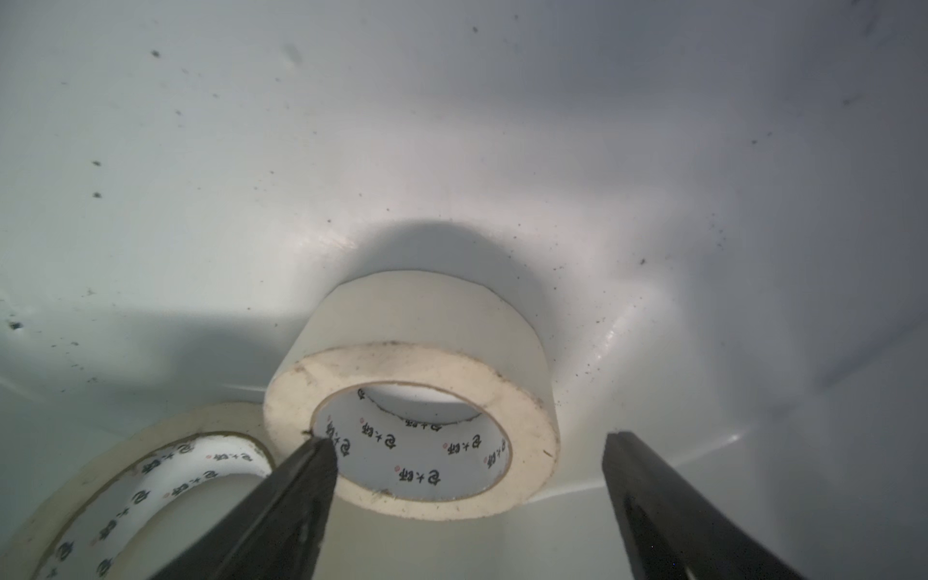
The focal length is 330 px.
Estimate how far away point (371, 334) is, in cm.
10.2
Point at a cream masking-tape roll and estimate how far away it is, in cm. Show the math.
Pixel: (413, 375)
Opposite edges: (279, 368), (555, 421)
Span in pixels = √((555 − 279)² + (421 − 368)²) = 281 px
True span ≈ 9.6 cm
Depth = focal length × true span / span in pixels = 330 × 9.6 / 281 = 11.3 cm
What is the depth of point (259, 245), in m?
0.126
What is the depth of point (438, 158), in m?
0.105
